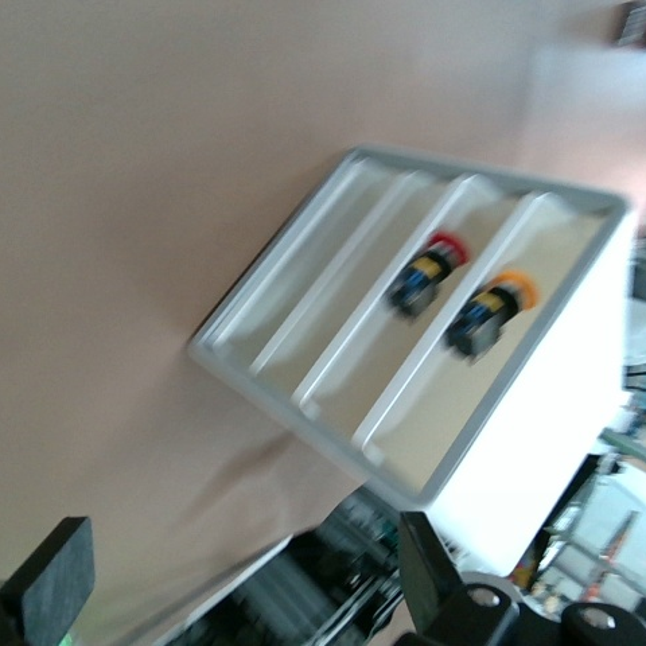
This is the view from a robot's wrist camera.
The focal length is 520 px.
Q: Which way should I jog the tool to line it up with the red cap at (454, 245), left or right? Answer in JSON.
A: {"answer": "right"}
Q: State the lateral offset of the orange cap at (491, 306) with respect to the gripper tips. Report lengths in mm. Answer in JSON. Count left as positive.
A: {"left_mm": -171}
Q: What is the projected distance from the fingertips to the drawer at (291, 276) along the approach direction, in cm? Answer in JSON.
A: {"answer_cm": 37.3}
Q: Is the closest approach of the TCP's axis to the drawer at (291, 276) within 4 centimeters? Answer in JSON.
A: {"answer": false}
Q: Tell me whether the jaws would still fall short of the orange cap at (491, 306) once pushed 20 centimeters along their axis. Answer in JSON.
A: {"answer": true}
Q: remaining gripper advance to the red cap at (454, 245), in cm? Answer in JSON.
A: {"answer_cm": 29.2}
